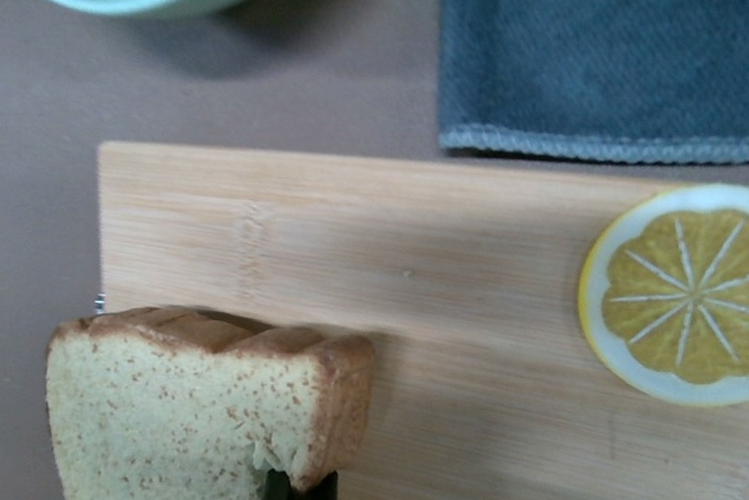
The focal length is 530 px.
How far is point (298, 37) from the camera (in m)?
0.177
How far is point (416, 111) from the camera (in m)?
0.167
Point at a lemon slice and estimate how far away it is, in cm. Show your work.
Pixel: (676, 278)
Opposite edges: (674, 191), (674, 402)
Size in the image = 402 - 191 = 211 px
True size ≈ 5.7 cm
Depth = focal length × true size / size in the image = 530 × 5.7 / 211 = 14.3 cm
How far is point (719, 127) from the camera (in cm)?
13.6
